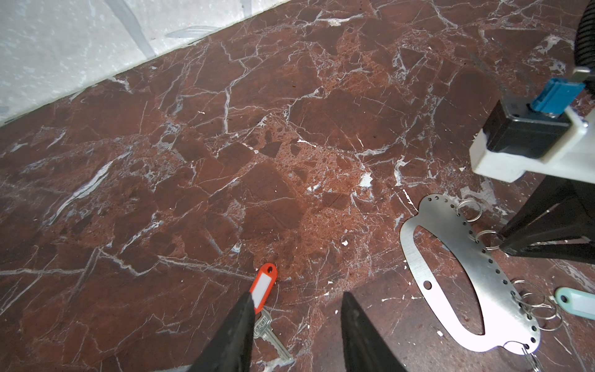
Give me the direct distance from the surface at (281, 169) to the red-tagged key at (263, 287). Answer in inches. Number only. 5.2
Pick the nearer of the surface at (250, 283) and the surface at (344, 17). surface at (250, 283)
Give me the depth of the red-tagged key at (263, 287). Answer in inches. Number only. 8.5
